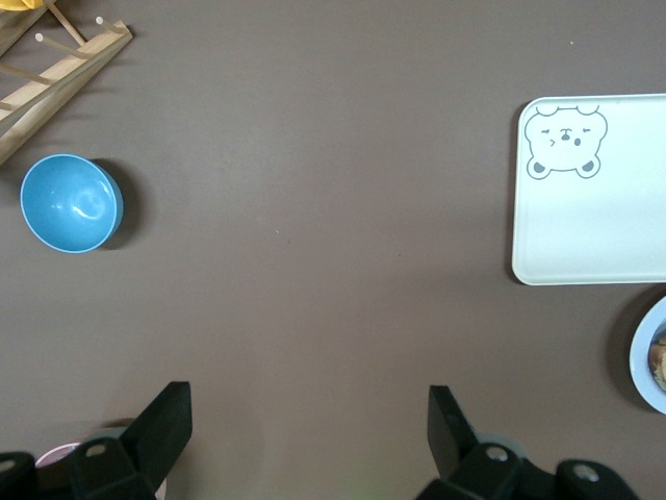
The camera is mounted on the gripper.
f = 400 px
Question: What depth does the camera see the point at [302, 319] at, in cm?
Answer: I'd say 62.3 centimetres.

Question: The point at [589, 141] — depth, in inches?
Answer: Maybe 22.3 inches.

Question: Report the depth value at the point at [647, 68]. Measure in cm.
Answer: About 55.2 centimetres.

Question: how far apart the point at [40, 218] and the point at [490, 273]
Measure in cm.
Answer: The distance is about 65.9 centimetres.

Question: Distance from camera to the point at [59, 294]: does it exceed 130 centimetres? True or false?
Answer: False.

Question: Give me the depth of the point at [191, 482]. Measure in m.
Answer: I'd say 0.674 metres.

